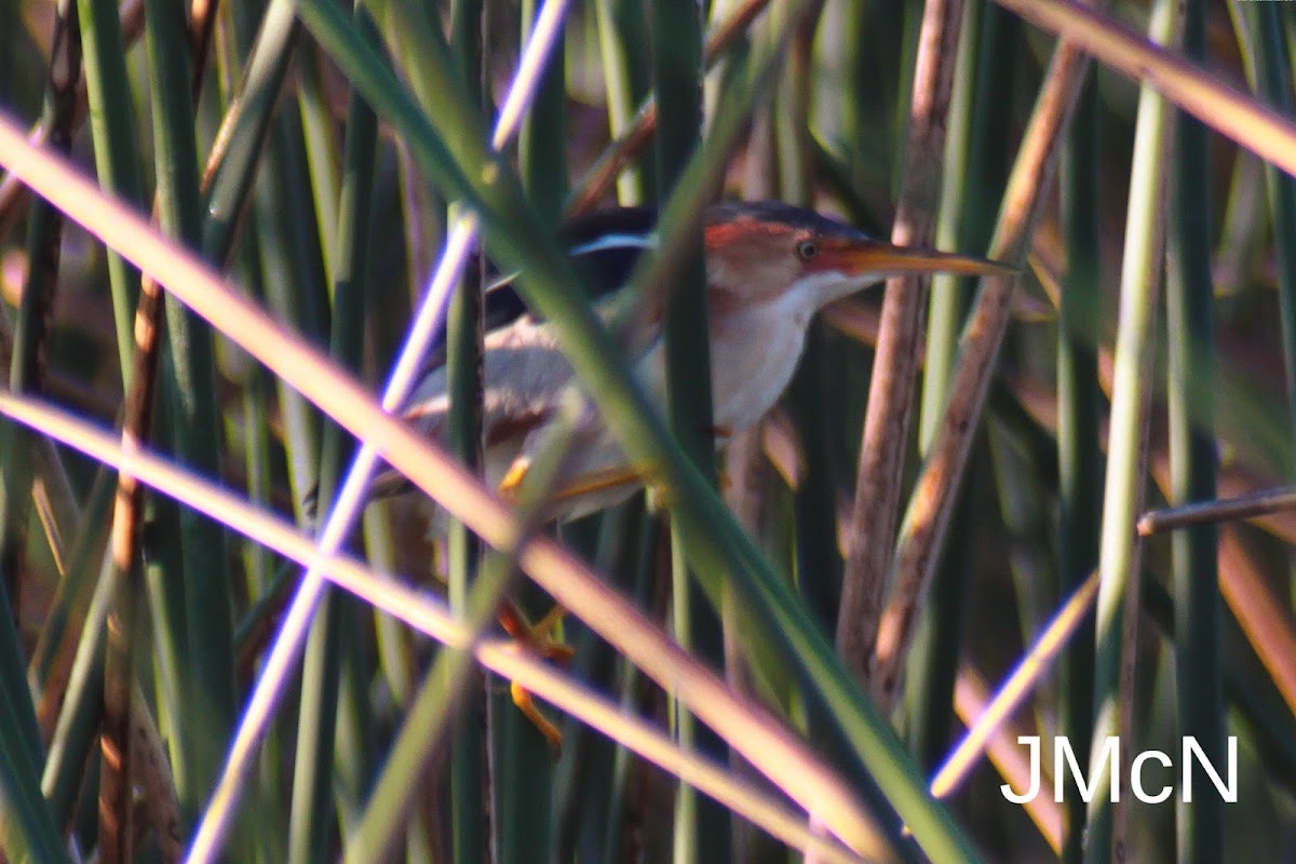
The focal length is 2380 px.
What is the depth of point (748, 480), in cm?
61.7
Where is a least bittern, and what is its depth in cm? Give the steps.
Location: (744, 337)
Opposite edges: (428, 430), (983, 259)
Size in pixels = sqrt((983 - 428)^2 + (430 - 259)^2) = 581 px
Physical size ≈ 15.0 cm
Distance = focal length * physical size / size in pixels = 2380 * 15.0 / 581 = 61.4 cm
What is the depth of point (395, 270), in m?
0.72
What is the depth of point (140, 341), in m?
0.48
